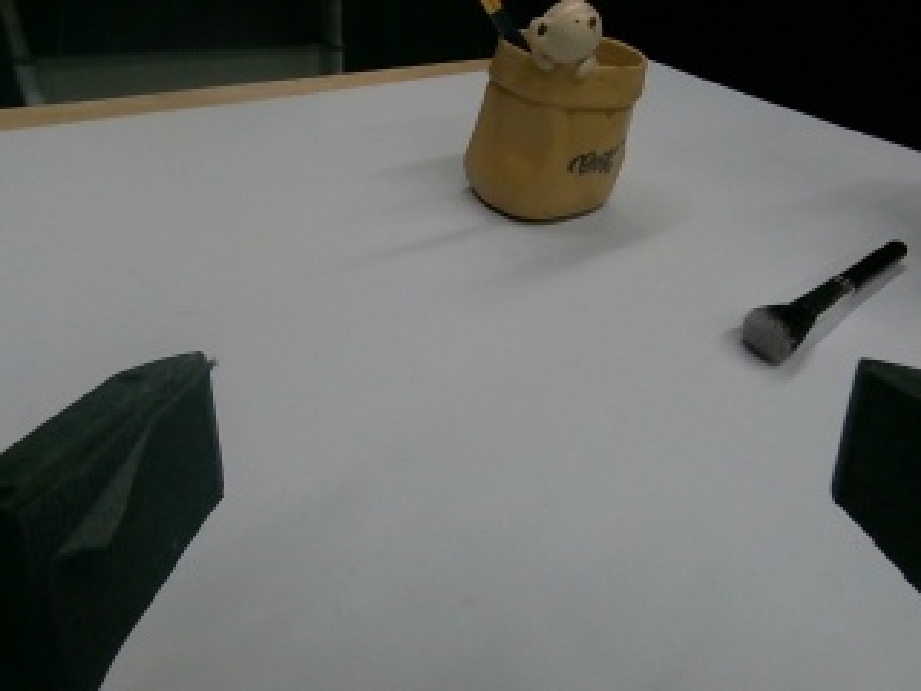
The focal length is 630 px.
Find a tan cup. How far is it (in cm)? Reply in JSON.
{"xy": [545, 148], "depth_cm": 29.8}
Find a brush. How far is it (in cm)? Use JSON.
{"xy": [778, 323], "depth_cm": 24.4}
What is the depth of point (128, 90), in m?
1.488
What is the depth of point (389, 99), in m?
0.465
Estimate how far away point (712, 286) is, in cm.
29.5
